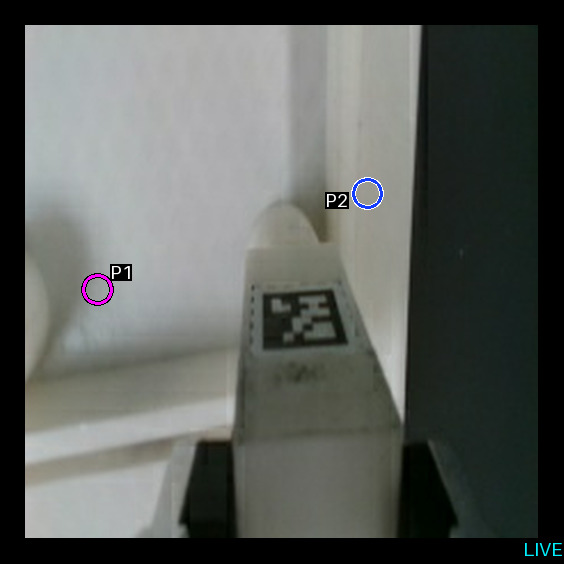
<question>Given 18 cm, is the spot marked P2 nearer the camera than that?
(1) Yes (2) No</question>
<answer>1</answer>
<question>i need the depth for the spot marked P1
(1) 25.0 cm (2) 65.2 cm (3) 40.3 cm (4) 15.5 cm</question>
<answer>4</answer>
